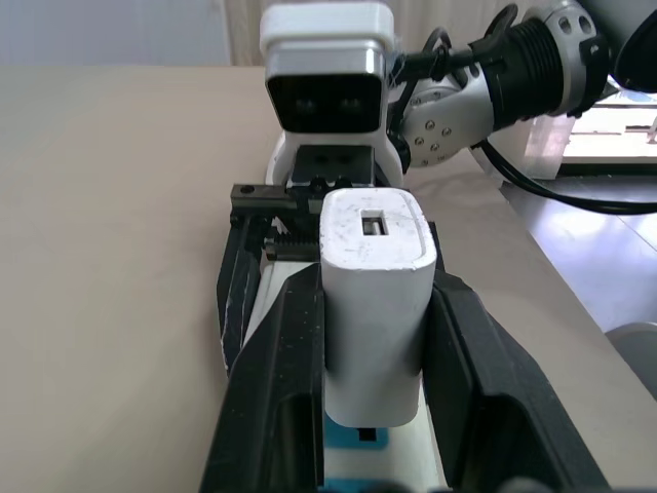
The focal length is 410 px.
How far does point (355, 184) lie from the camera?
160 millimetres

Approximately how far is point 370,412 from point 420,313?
28mm

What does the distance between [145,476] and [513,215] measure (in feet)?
0.832

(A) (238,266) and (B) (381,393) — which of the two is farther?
(A) (238,266)

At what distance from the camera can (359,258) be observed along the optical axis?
0.077 metres

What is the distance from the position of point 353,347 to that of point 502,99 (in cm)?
20.9

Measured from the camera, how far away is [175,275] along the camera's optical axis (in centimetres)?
22.0

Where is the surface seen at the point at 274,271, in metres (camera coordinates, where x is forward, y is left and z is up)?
(0.170, 0.022, -0.010)

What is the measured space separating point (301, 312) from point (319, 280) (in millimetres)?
13

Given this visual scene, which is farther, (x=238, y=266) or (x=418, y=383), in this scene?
(x=238, y=266)

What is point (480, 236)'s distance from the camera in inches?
10.03

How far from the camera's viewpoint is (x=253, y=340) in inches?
2.79

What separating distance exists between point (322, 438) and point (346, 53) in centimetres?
11.8

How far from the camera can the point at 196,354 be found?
179 mm

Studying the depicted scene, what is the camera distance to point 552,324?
0.643ft

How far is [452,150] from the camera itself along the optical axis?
261 mm

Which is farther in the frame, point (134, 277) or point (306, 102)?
point (134, 277)

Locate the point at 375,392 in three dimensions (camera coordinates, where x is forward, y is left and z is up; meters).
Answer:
(0.088, -0.010, -0.032)

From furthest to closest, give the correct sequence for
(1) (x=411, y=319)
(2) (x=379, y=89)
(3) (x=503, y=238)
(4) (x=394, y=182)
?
(3) (x=503, y=238), (4) (x=394, y=182), (2) (x=379, y=89), (1) (x=411, y=319)

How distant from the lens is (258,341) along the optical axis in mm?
70

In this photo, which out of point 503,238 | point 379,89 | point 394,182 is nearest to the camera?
point 379,89

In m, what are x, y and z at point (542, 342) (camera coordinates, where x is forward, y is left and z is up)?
(0.188, -0.100, -0.044)

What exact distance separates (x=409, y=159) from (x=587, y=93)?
0.354 ft
